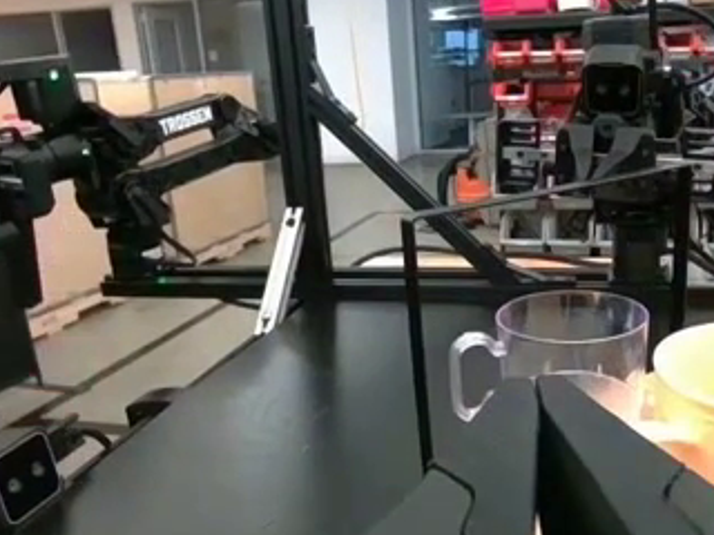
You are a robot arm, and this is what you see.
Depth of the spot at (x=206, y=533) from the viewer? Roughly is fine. The depth is 16 inches.
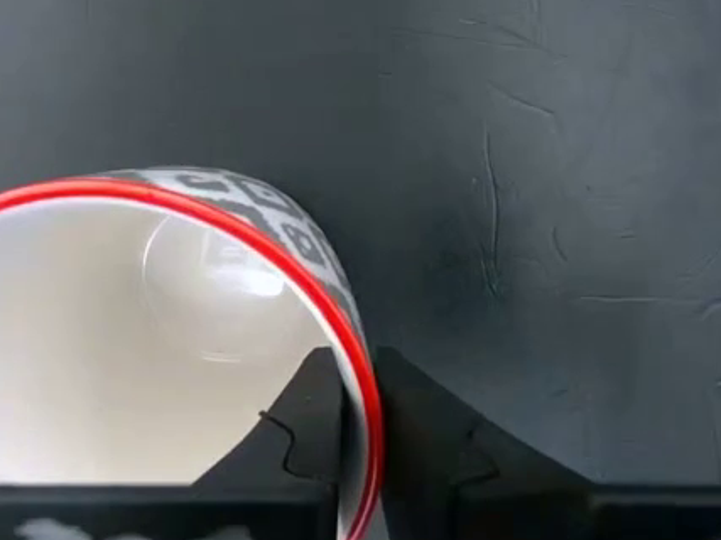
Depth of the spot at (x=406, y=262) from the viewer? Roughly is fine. The depth is 7 inches.
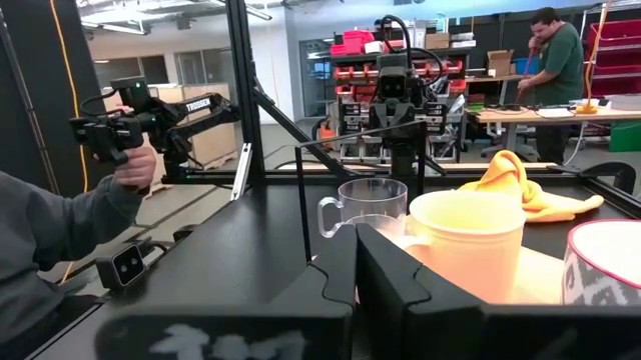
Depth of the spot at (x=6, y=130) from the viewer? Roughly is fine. The depth is 72 inches.
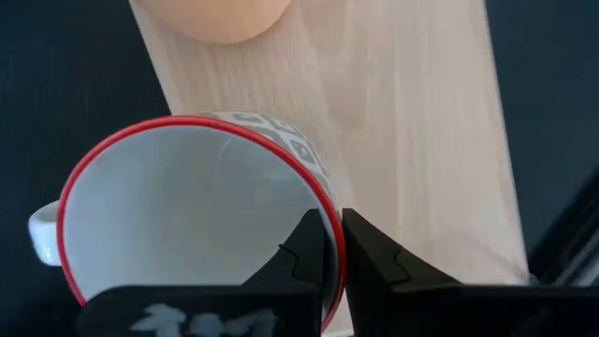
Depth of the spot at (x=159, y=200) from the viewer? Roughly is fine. The depth is 5 inches.
